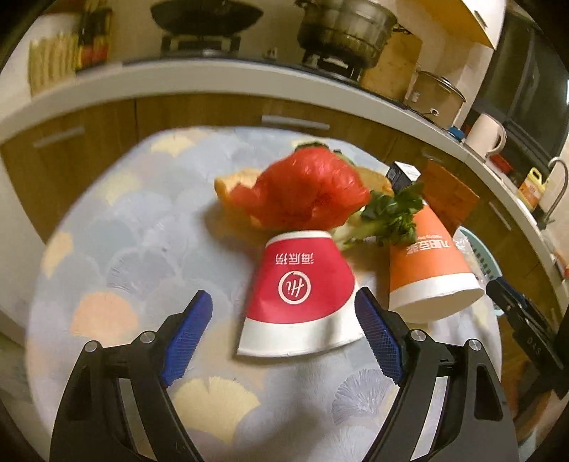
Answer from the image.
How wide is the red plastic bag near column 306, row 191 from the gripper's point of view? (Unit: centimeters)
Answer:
7.2 centimeters
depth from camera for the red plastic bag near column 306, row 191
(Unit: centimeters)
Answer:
12.3 centimeters
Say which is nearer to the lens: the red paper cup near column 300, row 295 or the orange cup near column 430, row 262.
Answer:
the red paper cup
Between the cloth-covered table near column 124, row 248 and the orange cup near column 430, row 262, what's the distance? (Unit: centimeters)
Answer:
24.9 centimeters
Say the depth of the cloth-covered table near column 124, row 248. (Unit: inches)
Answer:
5.6 inches
